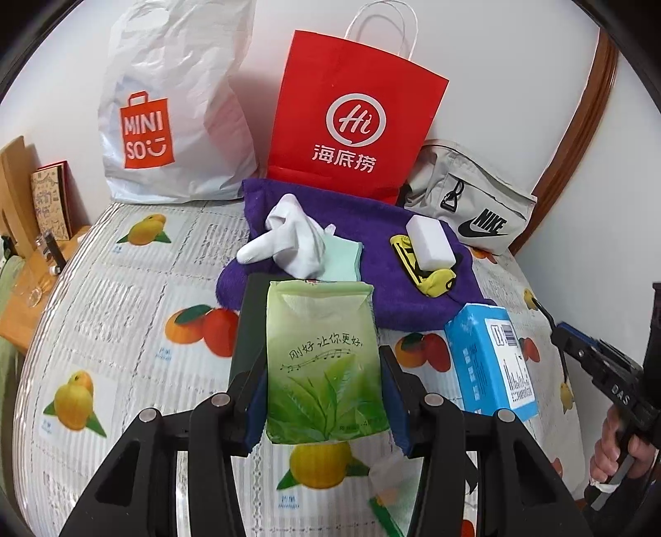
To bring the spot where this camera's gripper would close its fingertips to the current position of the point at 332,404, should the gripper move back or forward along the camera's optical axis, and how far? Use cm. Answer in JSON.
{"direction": "back", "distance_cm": 3.5}

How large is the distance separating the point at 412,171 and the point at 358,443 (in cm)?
43.6

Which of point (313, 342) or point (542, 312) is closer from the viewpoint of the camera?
point (313, 342)

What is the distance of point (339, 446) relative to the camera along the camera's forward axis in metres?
0.193

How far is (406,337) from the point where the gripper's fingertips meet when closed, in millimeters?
184

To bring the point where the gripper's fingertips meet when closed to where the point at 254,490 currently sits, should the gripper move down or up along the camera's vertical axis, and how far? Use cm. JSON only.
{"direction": "down", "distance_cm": 12.9}

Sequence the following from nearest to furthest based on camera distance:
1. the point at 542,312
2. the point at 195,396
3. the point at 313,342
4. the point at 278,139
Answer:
the point at 313,342 → the point at 195,396 → the point at 278,139 → the point at 542,312

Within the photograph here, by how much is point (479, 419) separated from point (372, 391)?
1.83 inches

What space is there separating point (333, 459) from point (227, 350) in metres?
0.139

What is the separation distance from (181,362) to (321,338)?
0.558 feet

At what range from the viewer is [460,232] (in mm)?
443

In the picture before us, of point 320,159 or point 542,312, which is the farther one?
point 542,312

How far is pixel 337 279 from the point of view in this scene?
29.8 cm

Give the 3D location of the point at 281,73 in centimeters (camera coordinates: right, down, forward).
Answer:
(-7.6, -36.5, 31.6)

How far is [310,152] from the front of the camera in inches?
13.43

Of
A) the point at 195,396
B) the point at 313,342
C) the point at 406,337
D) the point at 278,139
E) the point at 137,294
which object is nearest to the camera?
the point at 313,342

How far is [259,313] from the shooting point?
18.7cm

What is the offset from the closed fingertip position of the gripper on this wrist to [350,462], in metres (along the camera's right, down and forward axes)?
(0.021, 0.120, 0.054)

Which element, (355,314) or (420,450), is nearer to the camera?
(420,450)

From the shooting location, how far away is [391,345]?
274mm

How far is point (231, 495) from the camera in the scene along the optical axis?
0.042m

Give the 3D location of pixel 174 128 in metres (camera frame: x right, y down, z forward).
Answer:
(-0.174, -0.181, 0.210)

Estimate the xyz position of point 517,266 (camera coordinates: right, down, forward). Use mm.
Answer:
(504, -54, 529)

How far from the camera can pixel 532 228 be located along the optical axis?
0.571 m

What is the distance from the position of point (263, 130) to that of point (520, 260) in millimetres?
793

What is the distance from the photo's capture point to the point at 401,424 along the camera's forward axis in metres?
0.072

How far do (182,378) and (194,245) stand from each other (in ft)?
0.557
